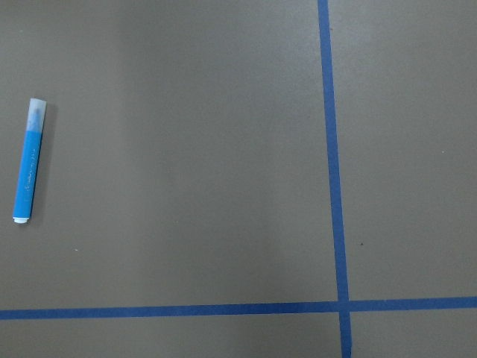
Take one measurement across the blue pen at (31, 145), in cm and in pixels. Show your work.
Real size ~ 13.4 cm
Opposite edges: (20, 223), (38, 99)
Apparent size = sqrt((38 - 20)**2 + (223 - 99)**2) = 125 px
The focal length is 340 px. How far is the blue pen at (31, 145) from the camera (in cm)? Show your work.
Depth = focal length * real size / apparent size = 340 * 13.4 / 125 = 36.4 cm
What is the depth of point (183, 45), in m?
0.365
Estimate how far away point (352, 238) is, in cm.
32.8
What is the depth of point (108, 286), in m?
0.354
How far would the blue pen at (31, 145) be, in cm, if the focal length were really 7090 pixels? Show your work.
Depth = focal length * real size / apparent size = 7090 * 13.4 / 125 = 760.0 cm
